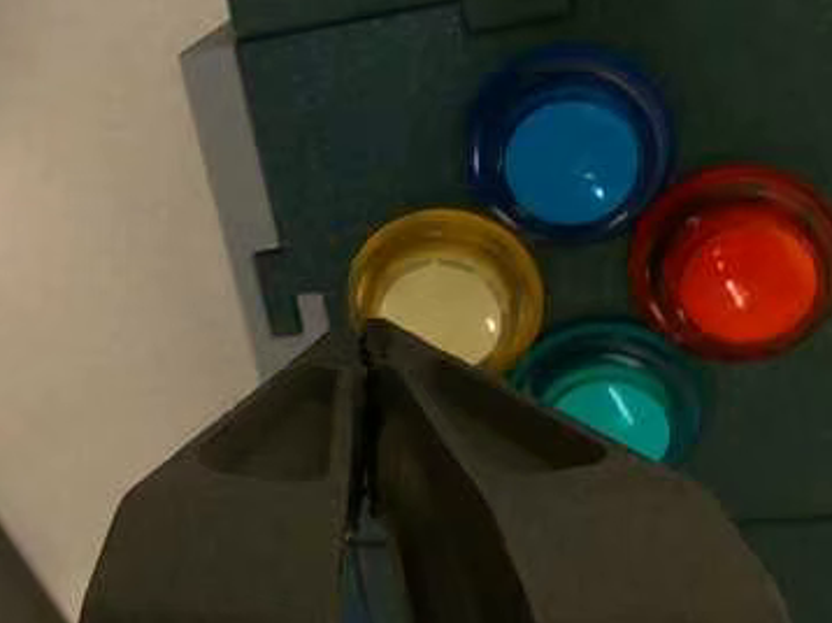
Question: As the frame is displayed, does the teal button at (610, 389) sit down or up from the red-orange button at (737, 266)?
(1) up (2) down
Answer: 2

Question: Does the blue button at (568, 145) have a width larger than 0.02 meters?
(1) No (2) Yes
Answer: 2

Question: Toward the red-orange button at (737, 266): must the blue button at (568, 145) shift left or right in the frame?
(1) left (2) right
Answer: 2

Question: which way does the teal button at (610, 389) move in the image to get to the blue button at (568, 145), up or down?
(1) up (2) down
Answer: 1

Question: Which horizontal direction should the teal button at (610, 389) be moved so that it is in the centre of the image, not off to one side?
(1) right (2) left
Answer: 2

